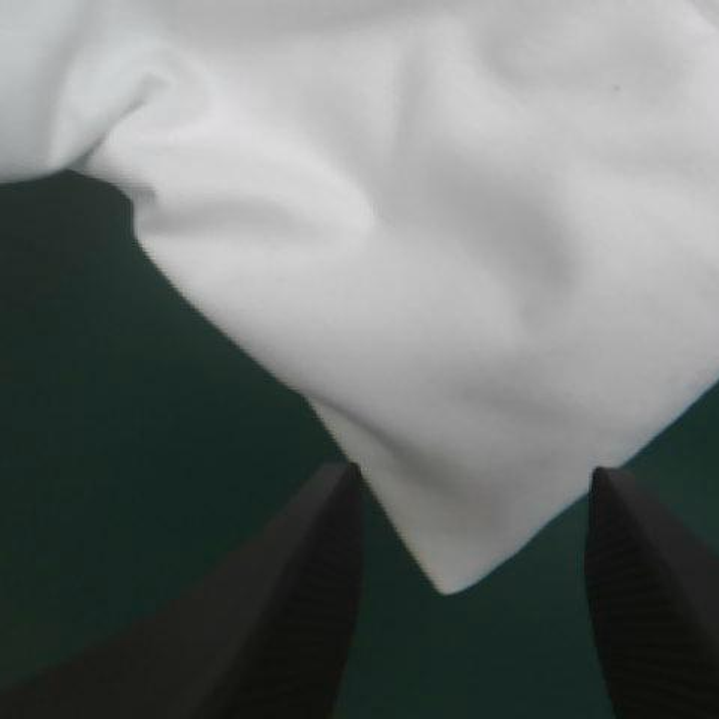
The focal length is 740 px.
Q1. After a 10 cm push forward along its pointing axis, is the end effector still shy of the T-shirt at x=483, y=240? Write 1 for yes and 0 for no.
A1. 0

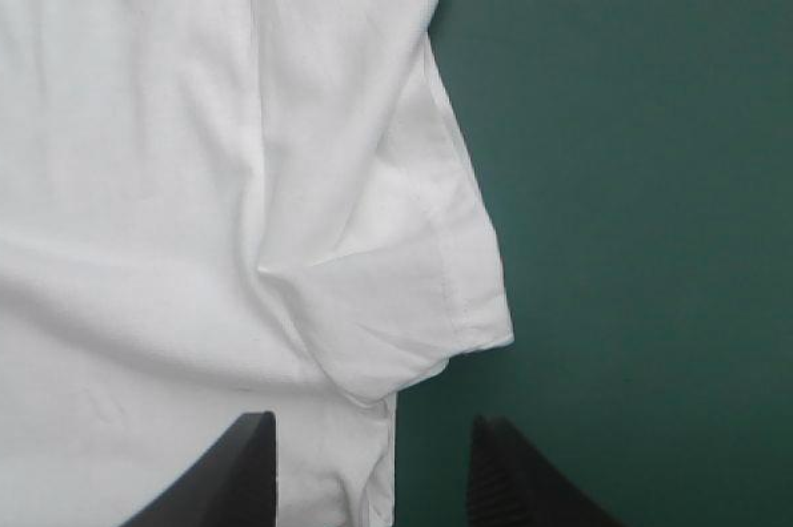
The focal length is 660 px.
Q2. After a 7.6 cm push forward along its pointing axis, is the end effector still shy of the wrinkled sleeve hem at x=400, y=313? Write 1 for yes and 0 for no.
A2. 1

